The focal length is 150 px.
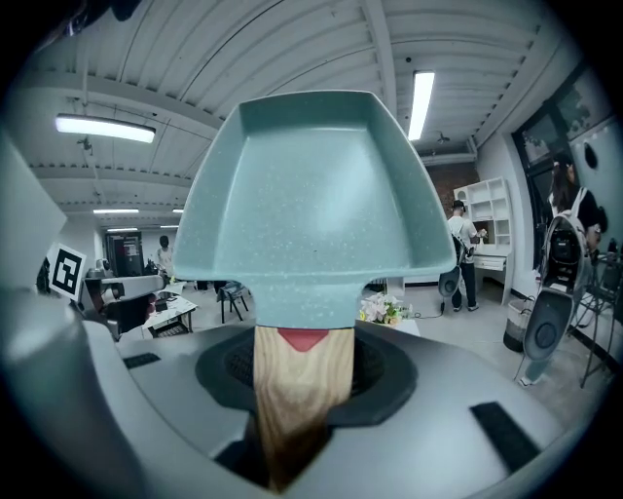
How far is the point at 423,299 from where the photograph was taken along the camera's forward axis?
214.8 centimetres

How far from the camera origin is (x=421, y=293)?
237.9cm

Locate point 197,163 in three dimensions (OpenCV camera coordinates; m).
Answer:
(-2.123, -1.568, 2.189)

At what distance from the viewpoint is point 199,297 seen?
11.883ft

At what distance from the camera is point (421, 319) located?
5.473 feet

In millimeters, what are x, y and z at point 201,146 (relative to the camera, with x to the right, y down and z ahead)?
(-1738, -1596, 1794)

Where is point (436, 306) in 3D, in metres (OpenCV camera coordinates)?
(2.033, 0.967, 1.829)

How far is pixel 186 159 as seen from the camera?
1.972 metres

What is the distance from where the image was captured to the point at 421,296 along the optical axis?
2271mm

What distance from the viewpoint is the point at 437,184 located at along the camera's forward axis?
93.70 inches

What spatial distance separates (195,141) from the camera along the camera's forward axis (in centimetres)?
164.7

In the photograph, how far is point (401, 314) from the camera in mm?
562
